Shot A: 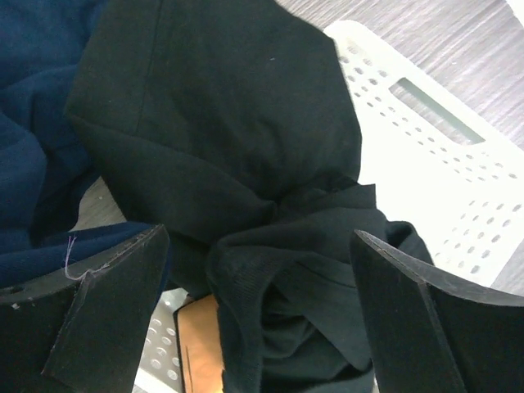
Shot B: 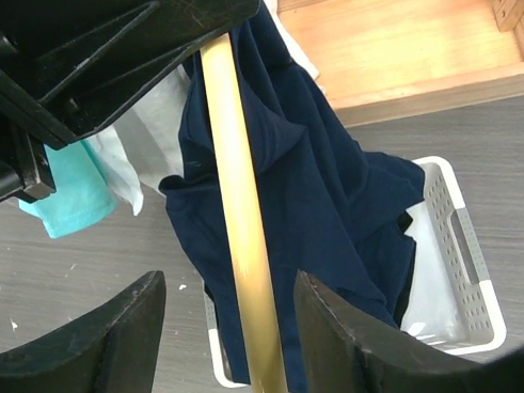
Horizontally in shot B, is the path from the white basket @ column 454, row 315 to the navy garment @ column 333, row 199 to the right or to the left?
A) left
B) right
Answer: A
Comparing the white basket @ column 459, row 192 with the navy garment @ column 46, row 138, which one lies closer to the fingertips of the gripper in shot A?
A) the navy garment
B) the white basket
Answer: A
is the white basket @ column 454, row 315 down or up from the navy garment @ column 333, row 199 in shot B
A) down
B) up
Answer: A
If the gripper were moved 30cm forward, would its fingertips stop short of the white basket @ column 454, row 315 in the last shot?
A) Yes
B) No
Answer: B
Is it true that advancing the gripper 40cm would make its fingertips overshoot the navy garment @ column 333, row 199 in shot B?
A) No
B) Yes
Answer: B
